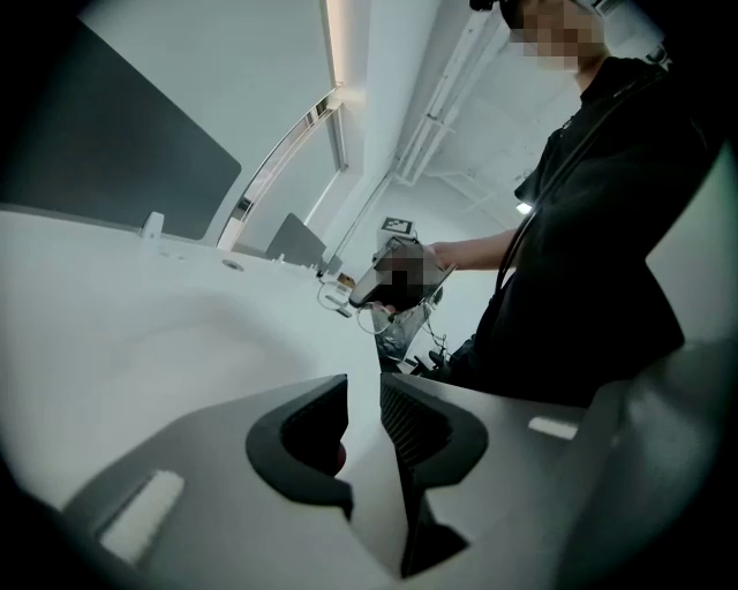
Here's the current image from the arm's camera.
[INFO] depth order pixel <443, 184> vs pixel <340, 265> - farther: pixel <443, 184>
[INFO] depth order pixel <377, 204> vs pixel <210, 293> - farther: pixel <377, 204>
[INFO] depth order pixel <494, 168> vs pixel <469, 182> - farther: pixel <469, 182>
